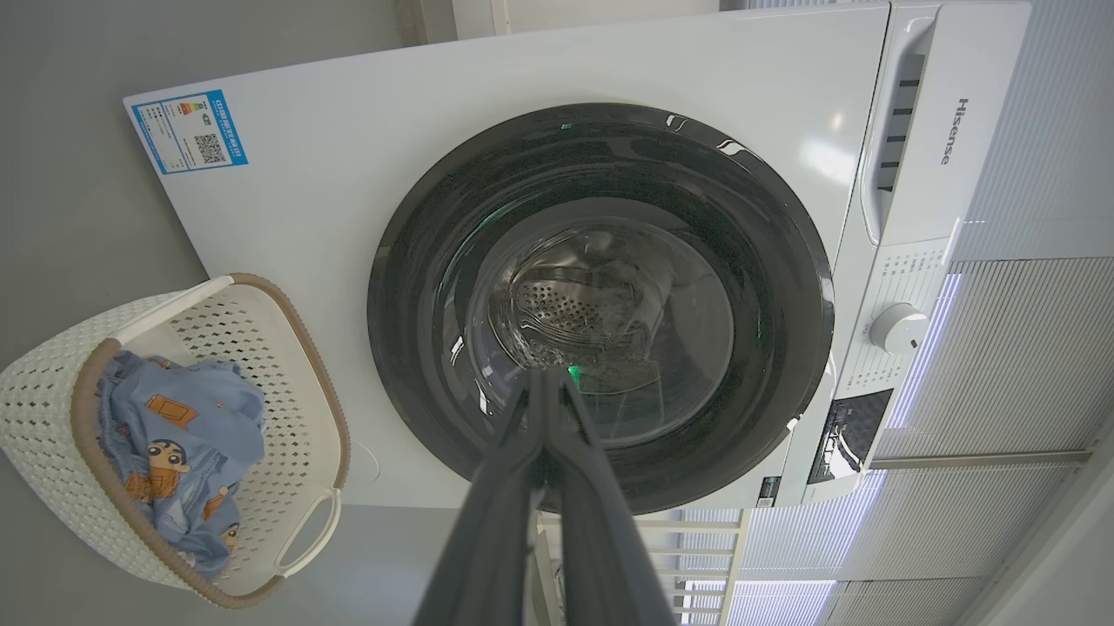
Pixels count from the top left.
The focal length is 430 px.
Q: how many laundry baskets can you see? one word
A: one
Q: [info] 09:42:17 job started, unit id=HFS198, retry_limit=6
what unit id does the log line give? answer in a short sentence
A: the unit id is HFS198.
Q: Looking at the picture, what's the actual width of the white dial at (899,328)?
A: 5.1 cm
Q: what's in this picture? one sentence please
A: a gripper reaches toward a white front-loading washing machine with a dark round door, next to a laundry basket holding blue clothes with a cartoon print, all seen turned sideways.
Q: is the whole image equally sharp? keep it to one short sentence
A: no, the gripper up close is blurry while the scene behind it is fairly clear.
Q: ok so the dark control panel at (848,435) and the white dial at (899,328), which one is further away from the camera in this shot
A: The dark control panel
